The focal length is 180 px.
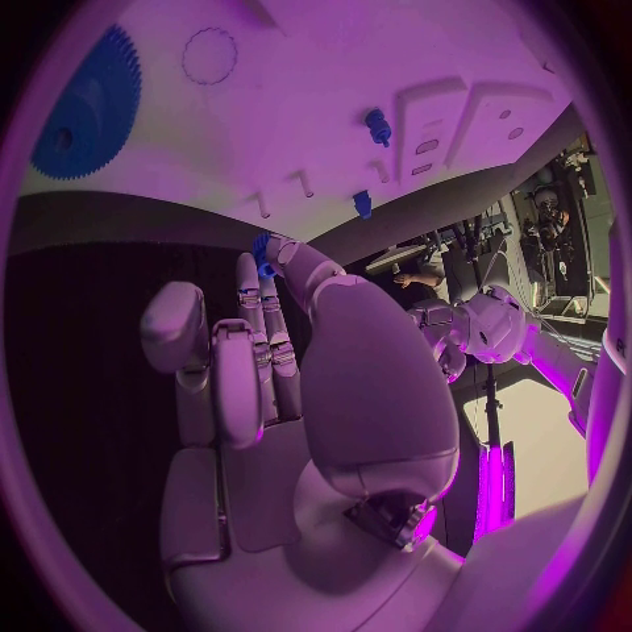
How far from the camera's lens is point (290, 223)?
8.62 inches

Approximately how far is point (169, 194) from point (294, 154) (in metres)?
0.097

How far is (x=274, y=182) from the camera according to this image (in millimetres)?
135

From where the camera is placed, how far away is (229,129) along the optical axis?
0.074 metres

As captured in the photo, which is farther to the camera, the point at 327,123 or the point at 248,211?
the point at 248,211

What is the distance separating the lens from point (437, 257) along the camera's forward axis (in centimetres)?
123.1

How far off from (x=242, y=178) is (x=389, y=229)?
14.49 inches

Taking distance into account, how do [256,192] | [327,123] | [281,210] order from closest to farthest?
[327,123] → [256,192] → [281,210]

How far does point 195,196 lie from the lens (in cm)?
11.0

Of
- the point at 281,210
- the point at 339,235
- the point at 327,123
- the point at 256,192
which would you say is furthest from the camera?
the point at 339,235

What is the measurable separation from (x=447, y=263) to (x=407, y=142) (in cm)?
138.0

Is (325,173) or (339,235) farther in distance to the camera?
(339,235)

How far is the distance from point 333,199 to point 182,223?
17.0 centimetres

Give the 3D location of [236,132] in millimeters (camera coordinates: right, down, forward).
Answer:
(-45, -88, 78)

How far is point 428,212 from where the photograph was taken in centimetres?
31.6

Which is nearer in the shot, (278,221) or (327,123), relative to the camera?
(327,123)

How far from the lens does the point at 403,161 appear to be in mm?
133

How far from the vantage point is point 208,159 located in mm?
86

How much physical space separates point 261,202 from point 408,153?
14.2 cm

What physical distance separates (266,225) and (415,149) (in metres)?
0.174

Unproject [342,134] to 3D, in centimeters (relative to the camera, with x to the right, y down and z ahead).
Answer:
(2.3, -10.8, 10.5)

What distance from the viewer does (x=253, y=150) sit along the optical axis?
0.315ft

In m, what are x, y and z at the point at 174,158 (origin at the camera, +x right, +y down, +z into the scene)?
(-0.083, -0.076, 0.071)
